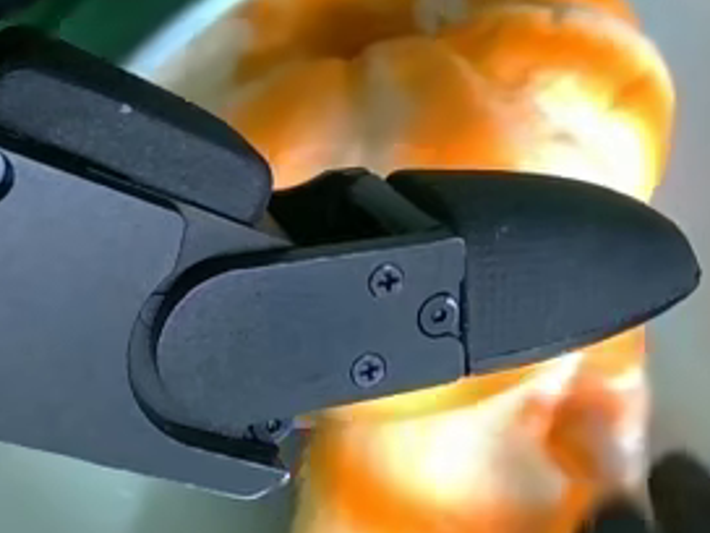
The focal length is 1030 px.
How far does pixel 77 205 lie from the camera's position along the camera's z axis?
97mm

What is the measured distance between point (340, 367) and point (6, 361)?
0.033m

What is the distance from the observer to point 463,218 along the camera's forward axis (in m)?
0.113

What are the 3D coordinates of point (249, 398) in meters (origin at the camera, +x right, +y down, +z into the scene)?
(-0.011, 0.013, 0.110)

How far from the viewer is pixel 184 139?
0.334 ft

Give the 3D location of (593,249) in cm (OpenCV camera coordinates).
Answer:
(2.9, -0.2, 12.1)

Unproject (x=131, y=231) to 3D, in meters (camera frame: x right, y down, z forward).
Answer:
(-0.021, -0.004, 0.100)

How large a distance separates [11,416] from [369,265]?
0.037 m

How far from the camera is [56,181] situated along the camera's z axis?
0.096 m

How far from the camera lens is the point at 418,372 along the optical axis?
0.379 ft

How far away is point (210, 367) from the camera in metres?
0.107

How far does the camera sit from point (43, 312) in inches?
3.89

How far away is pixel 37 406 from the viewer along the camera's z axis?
0.102 meters

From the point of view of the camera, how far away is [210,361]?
4.18 inches
